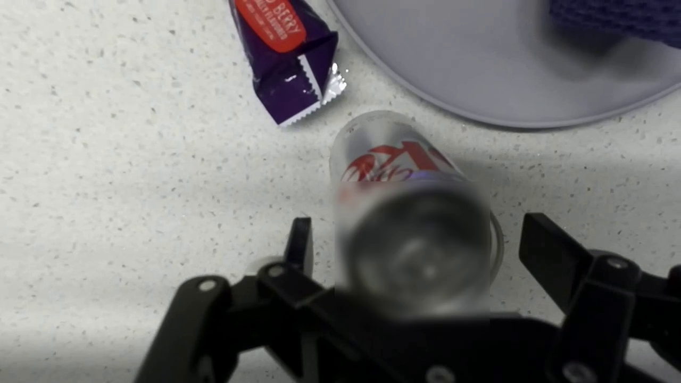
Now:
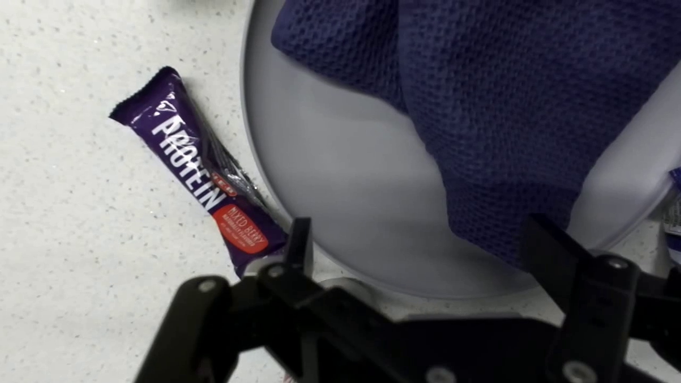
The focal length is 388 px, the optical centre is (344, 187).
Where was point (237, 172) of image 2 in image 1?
out of view
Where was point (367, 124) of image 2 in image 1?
out of view
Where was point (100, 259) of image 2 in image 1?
[59, 90]
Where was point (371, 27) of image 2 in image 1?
out of view
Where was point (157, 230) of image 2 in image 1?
[138, 41]
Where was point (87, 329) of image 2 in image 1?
[50, 196]
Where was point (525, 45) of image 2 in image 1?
out of view
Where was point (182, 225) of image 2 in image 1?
[174, 33]
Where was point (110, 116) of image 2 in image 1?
out of view
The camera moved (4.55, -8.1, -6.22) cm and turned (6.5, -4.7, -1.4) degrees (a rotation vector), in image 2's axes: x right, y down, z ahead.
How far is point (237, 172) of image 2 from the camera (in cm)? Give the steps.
Match in image 1: out of view, so can't triangulate
Estimated depth ≈ 25.4 cm
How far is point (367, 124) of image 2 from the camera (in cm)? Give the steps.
Match in image 1: out of view, so can't triangulate
Estimated depth ≈ 23.9 cm
